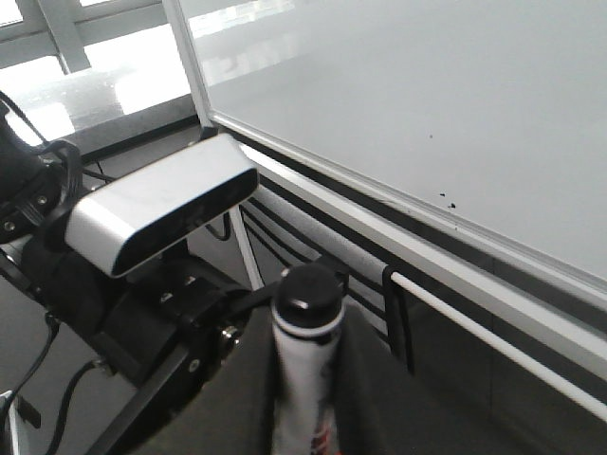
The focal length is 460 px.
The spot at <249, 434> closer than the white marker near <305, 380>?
yes
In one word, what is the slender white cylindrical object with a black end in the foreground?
Marker
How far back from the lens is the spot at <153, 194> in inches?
7.0 inches
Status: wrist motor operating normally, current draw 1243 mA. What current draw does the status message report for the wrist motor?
1243 mA
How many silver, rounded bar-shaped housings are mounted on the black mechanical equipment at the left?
One housing
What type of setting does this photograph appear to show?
It shows an indoor space with robotic equipment near a large white panel.
